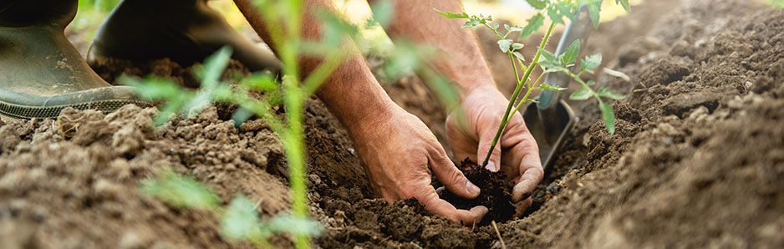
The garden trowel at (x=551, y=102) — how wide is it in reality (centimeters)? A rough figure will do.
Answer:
~7 cm
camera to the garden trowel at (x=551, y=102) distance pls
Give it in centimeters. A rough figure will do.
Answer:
~94 cm
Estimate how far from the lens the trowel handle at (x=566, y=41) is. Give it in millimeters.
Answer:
~898 mm
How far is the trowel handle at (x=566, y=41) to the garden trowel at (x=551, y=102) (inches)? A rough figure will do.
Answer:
~4 in
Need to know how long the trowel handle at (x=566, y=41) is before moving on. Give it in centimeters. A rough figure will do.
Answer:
~17 cm
